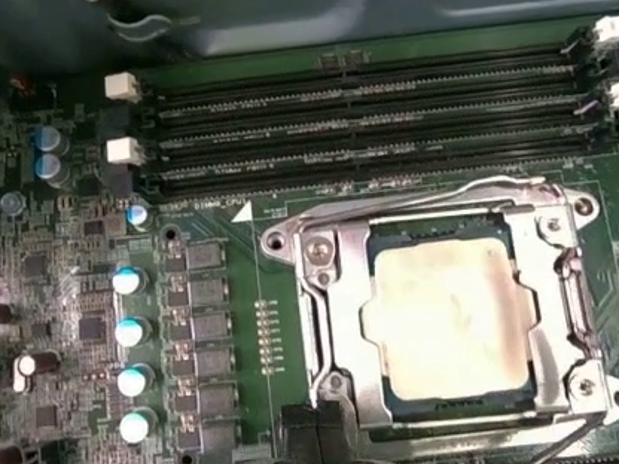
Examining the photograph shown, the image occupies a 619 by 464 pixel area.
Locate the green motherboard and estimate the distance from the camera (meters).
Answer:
(11, 124), 0.185 meters

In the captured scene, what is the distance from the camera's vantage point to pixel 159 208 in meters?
0.18

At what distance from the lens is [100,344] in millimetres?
175

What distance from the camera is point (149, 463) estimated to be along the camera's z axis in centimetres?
17.1

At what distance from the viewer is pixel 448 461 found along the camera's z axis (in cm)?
17.1

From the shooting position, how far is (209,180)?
0.18 m

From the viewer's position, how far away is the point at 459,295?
0.17m

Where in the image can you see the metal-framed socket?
(310, 250)

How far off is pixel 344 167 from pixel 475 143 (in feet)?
0.14

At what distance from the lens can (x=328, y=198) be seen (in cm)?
18.2

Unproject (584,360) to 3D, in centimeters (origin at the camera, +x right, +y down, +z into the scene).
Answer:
(7.7, 3.6, 17.1)

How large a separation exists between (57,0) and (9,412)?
0.12m

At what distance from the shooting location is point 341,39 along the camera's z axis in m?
0.19

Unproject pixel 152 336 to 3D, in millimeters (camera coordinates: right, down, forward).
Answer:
(-47, 31, 176)

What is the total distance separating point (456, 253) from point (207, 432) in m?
0.09

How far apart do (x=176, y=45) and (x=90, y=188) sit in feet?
0.17
